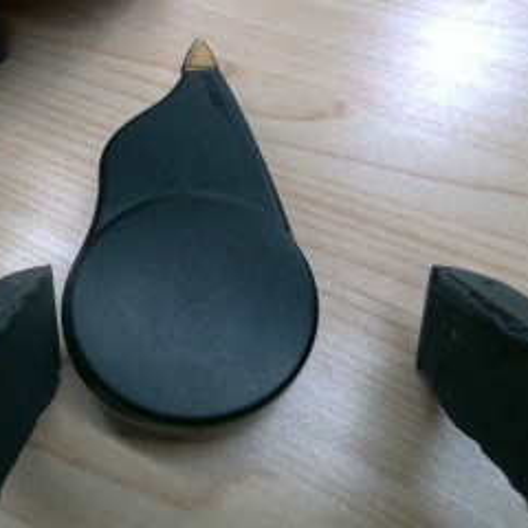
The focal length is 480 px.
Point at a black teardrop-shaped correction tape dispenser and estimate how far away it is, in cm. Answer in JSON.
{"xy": [190, 289], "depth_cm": 9.1}
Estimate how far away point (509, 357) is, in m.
0.066
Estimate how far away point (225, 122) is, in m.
0.114
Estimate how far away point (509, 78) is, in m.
0.139
